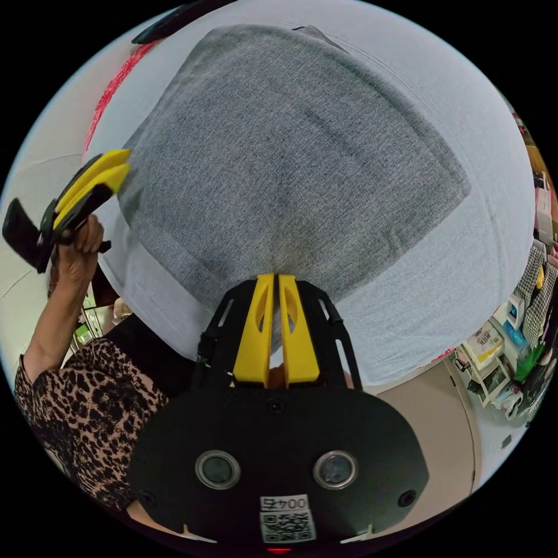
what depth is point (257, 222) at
approx. 148 millimeters
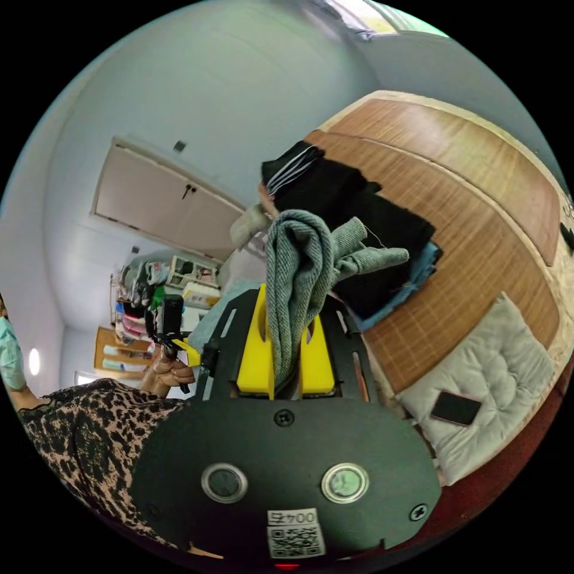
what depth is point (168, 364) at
approx. 260 millimeters
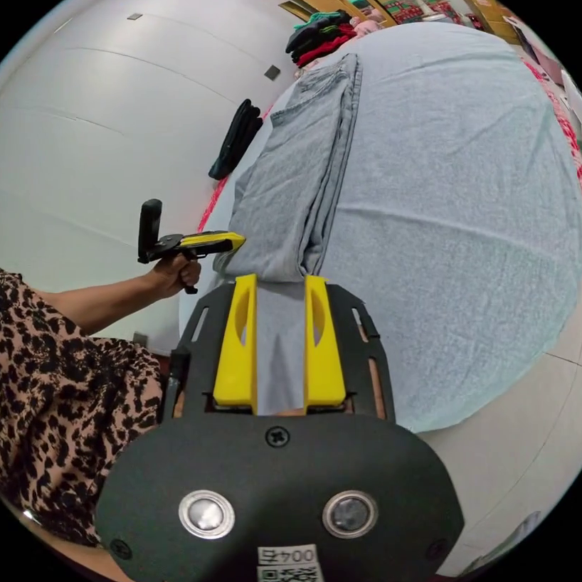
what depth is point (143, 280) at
approx. 366 millimeters
